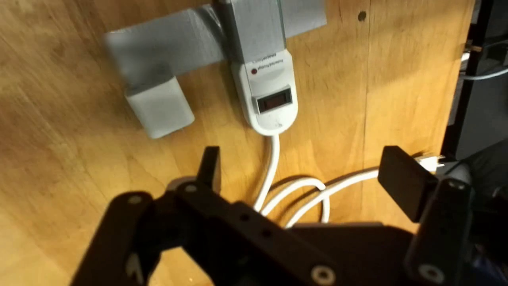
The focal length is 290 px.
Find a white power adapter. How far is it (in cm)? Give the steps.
Location: (164, 109)
Opposite edges: (136, 117), (184, 95)
Size in the image = √((184 - 136)² + (117 - 95)²) = 53 px
Real size ≈ 4.1 cm
Distance from the camera = focal length · real size / size in the image = 290 · 4.1 / 53 = 22.4 cm
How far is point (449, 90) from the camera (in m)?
0.39
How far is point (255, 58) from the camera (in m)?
0.24
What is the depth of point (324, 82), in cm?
31.0
